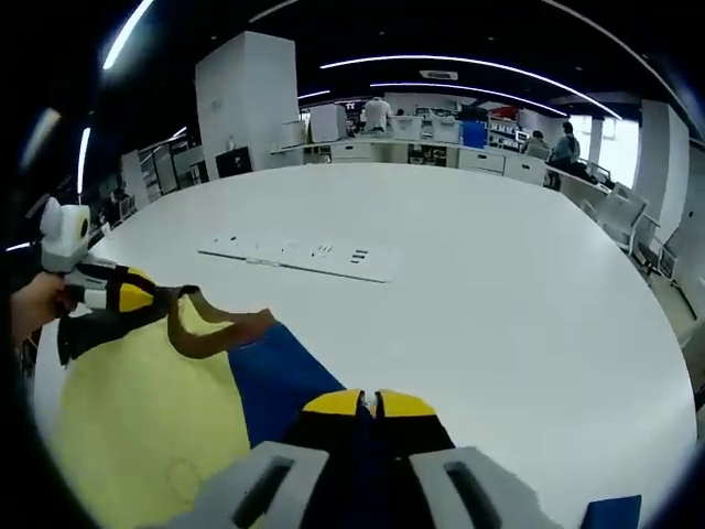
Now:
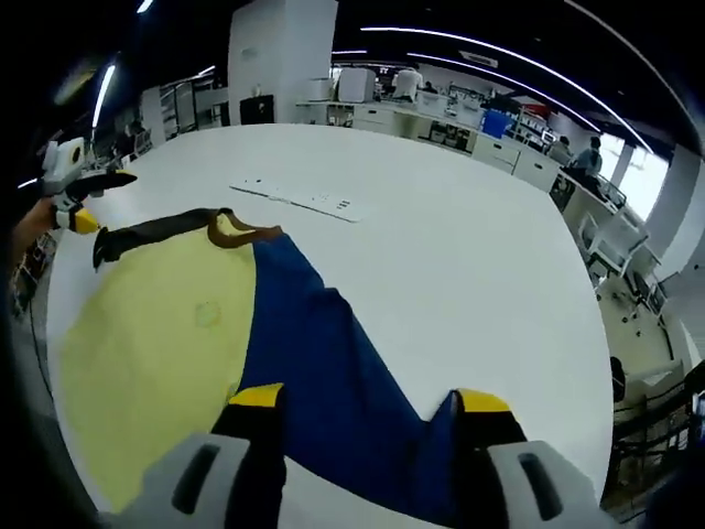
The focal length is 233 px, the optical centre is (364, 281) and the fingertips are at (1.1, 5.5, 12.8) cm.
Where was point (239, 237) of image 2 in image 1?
[212, 337]
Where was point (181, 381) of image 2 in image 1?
out of view
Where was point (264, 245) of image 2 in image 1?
[249, 349]
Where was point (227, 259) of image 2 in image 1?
[198, 380]
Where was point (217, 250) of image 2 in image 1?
[183, 363]
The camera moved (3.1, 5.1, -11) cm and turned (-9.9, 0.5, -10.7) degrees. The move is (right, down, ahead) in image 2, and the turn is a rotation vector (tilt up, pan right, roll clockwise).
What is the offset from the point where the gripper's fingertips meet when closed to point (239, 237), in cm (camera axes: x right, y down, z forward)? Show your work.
Match in image 1: (212, 337)
Lens distortion: too large to triangulate
Estimated depth ~ 26.0 cm
Right of the camera ~ -15.7 cm
Down from the camera ~ -5.6 cm
From the fingertips = (right, down, depth) - fingertips = (-15.7, -5.6, 26.0) - (1.1, 5.5, 12.8) = (-16.8, -11.1, 13.2) cm
Between the fingers? no
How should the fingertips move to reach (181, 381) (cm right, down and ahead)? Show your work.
Match in image 1: out of view, so can't triangulate
Estimated depth ~ 14.3 cm
Right of the camera ~ -16.1 cm
Down from the camera ~ 8.8 cm
From the fingertips = (right, down, depth) - fingertips = (-16.1, 8.8, 14.3) - (1.1, 5.5, 12.8) = (-17.2, 3.3, 1.5) cm
Between the fingers? no
